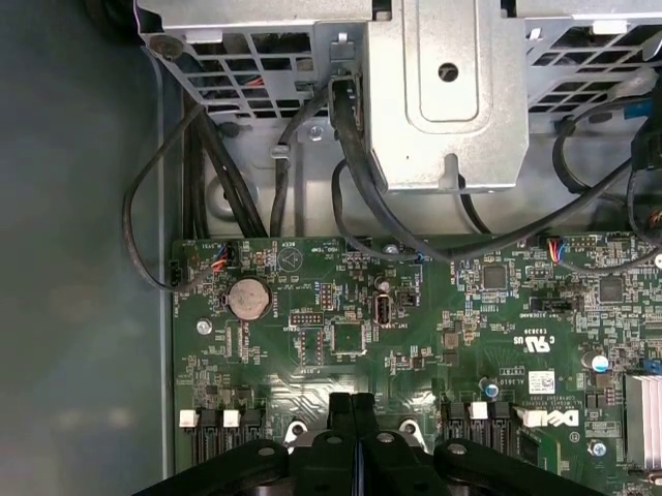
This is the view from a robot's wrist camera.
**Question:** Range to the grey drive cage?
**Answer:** 4.9 inches

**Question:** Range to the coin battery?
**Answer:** 7.9 inches

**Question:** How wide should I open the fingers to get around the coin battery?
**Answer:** 0.8 inches

